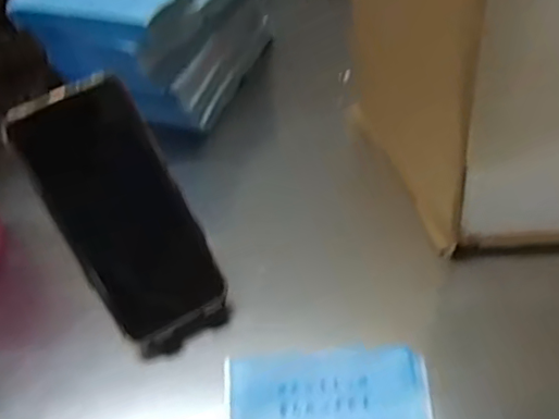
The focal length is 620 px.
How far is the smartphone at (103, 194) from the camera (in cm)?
39.5
